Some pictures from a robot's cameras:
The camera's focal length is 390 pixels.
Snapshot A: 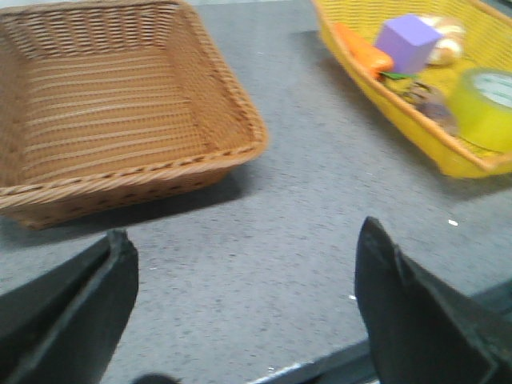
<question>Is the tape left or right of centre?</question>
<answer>right</answer>
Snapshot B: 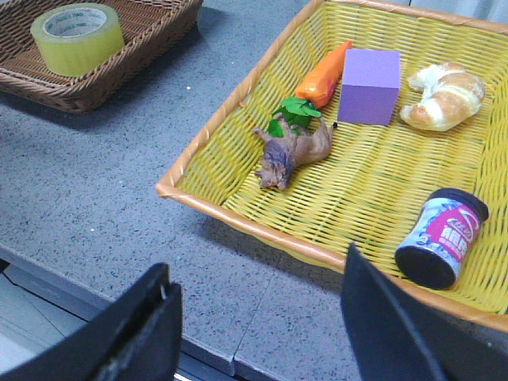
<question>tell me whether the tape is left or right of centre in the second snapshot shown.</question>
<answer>left</answer>
